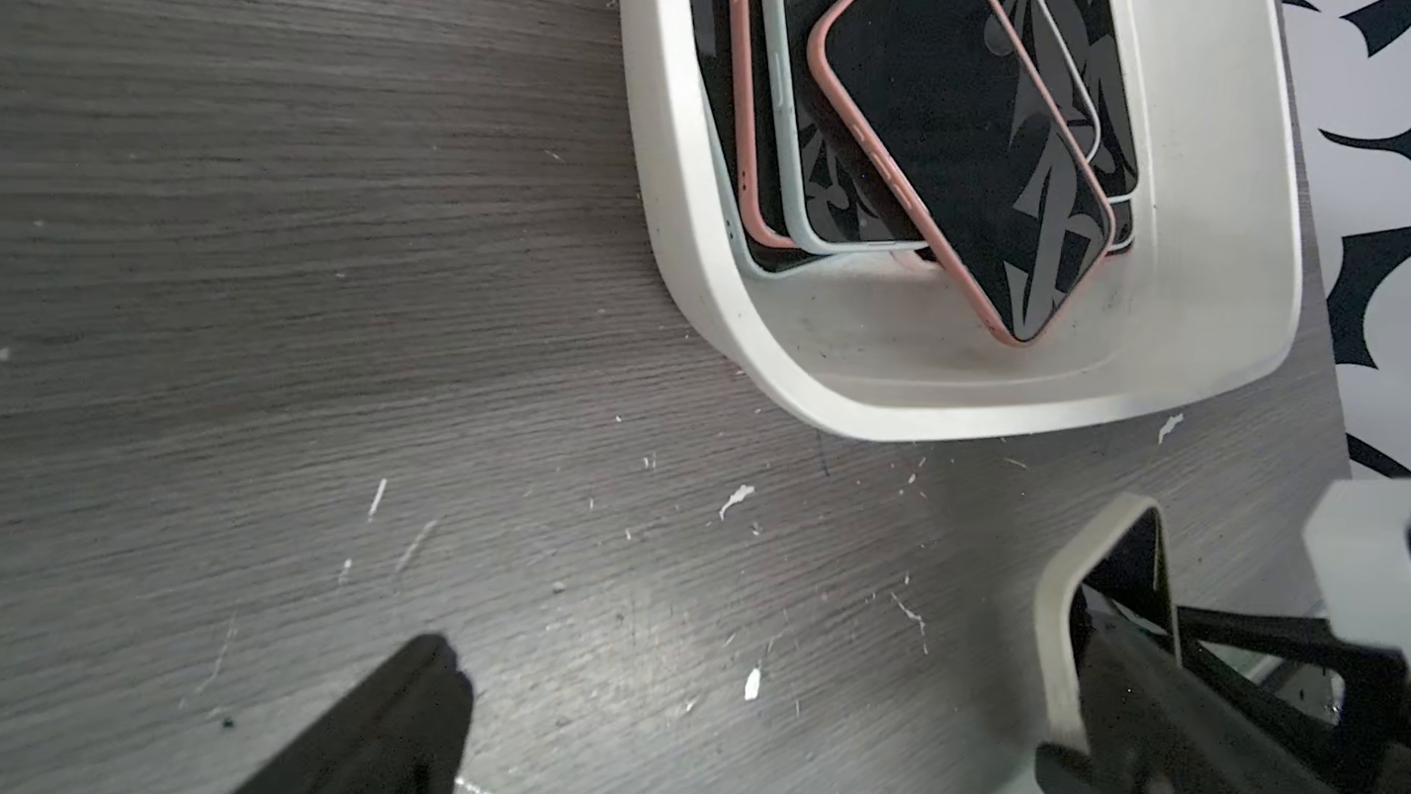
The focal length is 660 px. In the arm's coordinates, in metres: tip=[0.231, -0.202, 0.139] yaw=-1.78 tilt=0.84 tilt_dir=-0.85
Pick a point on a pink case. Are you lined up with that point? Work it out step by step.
Pink case: at (820, 62)
Spot straight below the gripper: (530, 543)
Offset right in the image ≈ 0.076 m
Offset up in the image ≈ 0.146 m
Image right, in the arm's axes = (cos(yaw), sin(yaw)) = (cos(-1.78), sin(-1.78)) = (-0.208, -0.978)
Image up, in the arm's axes = (-sin(yaw), cos(yaw)) = (0.978, -0.208)
Move = offset right × image right + offset up × image up = 0.076 × (-0.208, -0.978) + 0.146 × (0.978, -0.208) = (0.127, -0.105) m
Goal = tip + move = (0.231, -0.202) + (0.127, -0.105) = (0.358, -0.307) m
Length of the move = √(0.127² + (-0.105)²) = 0.165 m
Lined up (within 0.02 m)? 0.165 ≥ 0.02, so no
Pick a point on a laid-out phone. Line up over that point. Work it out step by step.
Laid-out phone: at (925, 70)
Spot straight below the gripper: (530, 543)
Offset right in the image ≈ 0.123 m
Offset up in the image ≈ 0.154 m
Image right, in the arm's axes = (cos(yaw), sin(yaw)) = (cos(-1.78), sin(-1.78)) = (-0.208, -0.978)
Image up, in the arm's axes = (-sin(yaw), cos(yaw)) = (0.978, -0.208)
Move = offset right × image right + offset up × image up = 0.123 × (-0.208, -0.978) + 0.154 × (0.978, -0.208) = (0.125, -0.152) m
Goal = tip + move = (0.231, -0.202) + (0.125, -0.152) = (0.356, -0.354) m
Length of the move = √(0.125² + (-0.152)²) = 0.197 m
Lined up already (within 0.02 m)? 0.197 ≥ 0.02, so no
